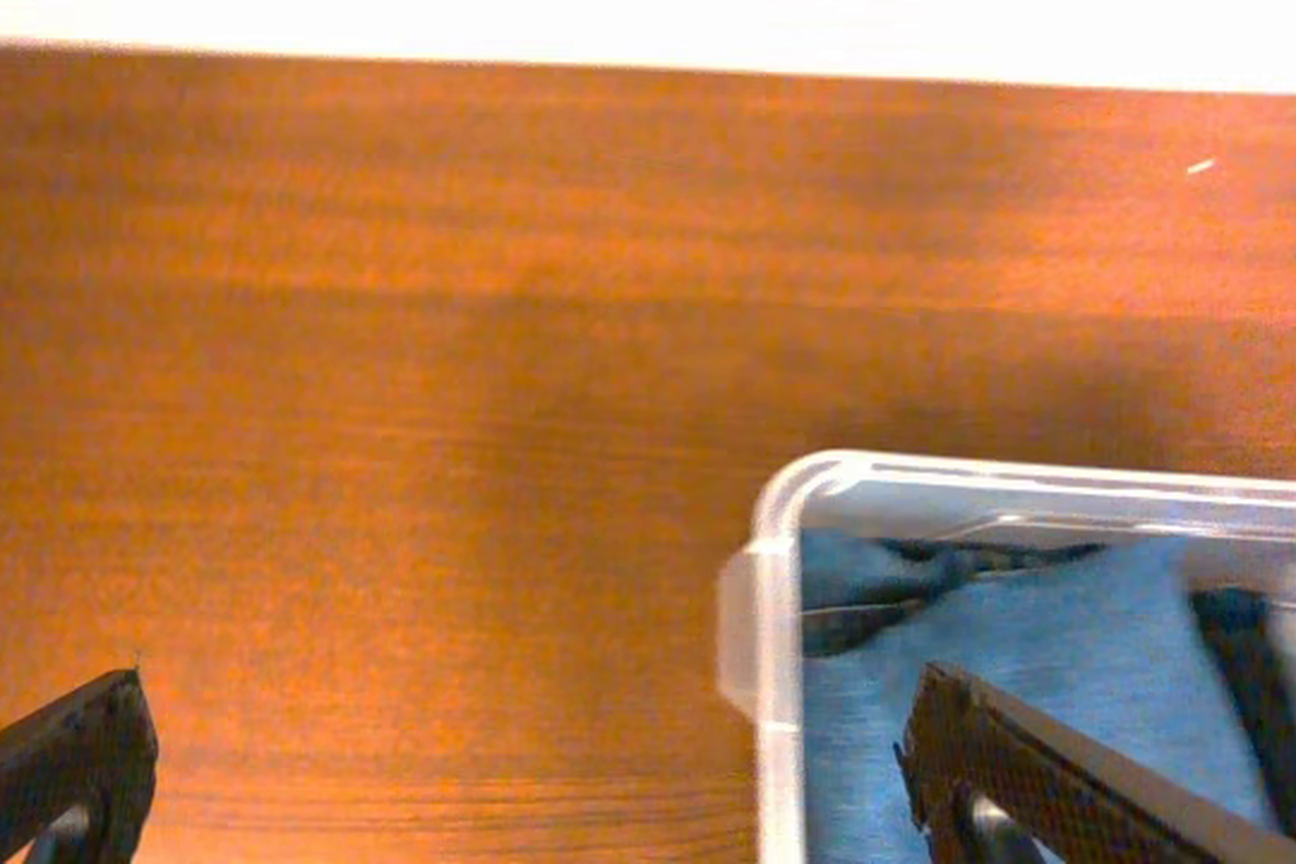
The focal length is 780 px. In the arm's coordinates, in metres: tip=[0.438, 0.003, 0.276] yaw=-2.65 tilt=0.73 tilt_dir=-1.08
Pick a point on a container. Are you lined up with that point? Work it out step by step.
Container: pixel (862, 493)
Spot straight below the gripper: (528, 669)
Offset right in the image ≈ 0.111 m
Offset up in the image ≈ 0.060 m
Image right, in the arm's axes = (cos(yaw), sin(yaw)) = (cos(-2.65), sin(-2.65)) = (-0.882, -0.472)
Image up, in the arm's axes = (-sin(yaw), cos(yaw)) = (0.472, -0.882)
Move = offset right × image right + offset up × image up = 0.111 × (-0.882, -0.472) + 0.060 × (0.472, -0.882) = (-0.070, -0.105) m
Target = tip + move = (0.438, 0.003) + (-0.070, -0.105) = (0.368, -0.102) m
Length of the move = √((-0.070)² + (-0.105)²) = 0.126 m
Lined up (within 0.02 m)? 0.126 ≥ 0.02, so no
